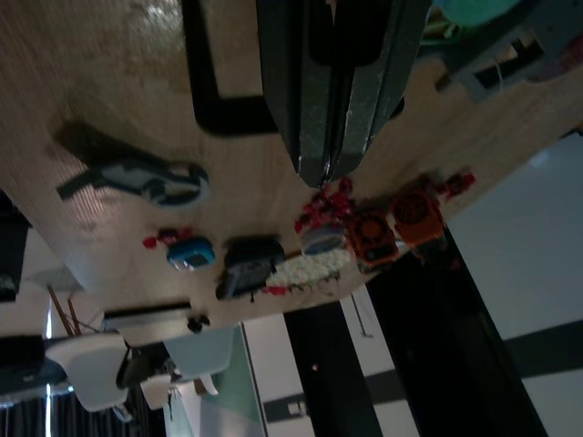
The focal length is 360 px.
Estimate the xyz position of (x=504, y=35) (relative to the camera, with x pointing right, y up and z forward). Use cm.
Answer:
(14.7, 13.2, 25.1)

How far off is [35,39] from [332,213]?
1.201 ft

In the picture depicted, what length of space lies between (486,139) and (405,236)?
16.1 cm

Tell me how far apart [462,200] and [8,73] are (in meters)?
0.621

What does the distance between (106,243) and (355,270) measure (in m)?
0.561

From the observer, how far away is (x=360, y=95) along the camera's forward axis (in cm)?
7.1

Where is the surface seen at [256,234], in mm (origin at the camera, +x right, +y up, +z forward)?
(-55, -16, 521)

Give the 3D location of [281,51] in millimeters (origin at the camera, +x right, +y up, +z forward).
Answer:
(-2, 31, 65)

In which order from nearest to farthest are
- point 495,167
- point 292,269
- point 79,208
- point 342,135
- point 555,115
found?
1. point 342,135
2. point 79,208
3. point 555,115
4. point 495,167
5. point 292,269

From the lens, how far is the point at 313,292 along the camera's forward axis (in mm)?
922

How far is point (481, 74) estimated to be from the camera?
0.280m

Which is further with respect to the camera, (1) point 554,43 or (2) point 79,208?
(2) point 79,208

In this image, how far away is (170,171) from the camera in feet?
1.111

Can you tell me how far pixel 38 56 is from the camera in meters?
0.207

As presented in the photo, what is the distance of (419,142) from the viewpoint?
1.369ft

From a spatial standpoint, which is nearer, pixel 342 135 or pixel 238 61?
pixel 342 135

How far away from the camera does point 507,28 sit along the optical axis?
249 millimetres

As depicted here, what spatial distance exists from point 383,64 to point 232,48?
0.202 meters

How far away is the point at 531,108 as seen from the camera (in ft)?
1.363

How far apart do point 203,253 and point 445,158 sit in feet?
1.132

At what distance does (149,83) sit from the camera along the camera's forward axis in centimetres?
24.5

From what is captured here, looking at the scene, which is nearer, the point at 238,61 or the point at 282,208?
the point at 238,61

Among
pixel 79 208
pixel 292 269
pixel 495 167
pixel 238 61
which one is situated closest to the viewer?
pixel 238 61
